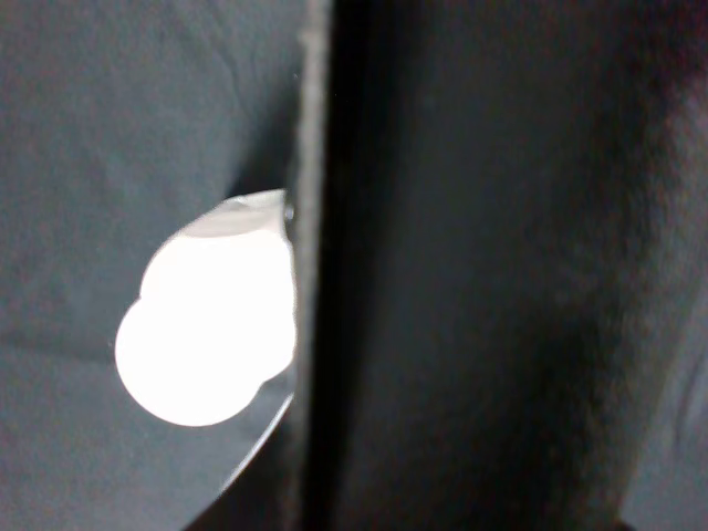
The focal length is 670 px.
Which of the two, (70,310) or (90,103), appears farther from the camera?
(70,310)

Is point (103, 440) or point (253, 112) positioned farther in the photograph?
point (103, 440)

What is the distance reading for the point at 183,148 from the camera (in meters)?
0.315

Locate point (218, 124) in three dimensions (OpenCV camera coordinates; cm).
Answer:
(-6.2, -6.3, 31.1)

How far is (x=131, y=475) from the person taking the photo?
0.367 meters

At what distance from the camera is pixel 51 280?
1.110 feet

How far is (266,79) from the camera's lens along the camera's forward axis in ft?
1.001

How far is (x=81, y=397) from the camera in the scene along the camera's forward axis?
0.357 metres

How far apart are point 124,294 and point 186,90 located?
0.350 feet

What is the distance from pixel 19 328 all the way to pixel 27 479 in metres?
0.089

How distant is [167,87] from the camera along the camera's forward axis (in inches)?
12.11

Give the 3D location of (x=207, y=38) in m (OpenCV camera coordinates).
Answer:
(-0.065, -0.099, 0.301)

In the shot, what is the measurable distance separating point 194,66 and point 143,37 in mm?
25

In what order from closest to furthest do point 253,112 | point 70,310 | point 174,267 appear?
point 174,267 < point 253,112 < point 70,310

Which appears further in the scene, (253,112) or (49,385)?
(49,385)

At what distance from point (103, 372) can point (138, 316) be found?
16.6cm

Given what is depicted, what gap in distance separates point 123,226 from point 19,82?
7.9cm

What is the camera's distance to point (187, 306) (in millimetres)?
207

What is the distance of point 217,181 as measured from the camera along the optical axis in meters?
0.318

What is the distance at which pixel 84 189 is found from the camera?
0.323 m

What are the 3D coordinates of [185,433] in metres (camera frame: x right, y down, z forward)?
(-0.089, 0.091, 0.359)

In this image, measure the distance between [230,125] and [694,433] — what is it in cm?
27.3

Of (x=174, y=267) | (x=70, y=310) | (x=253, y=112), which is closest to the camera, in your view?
(x=174, y=267)
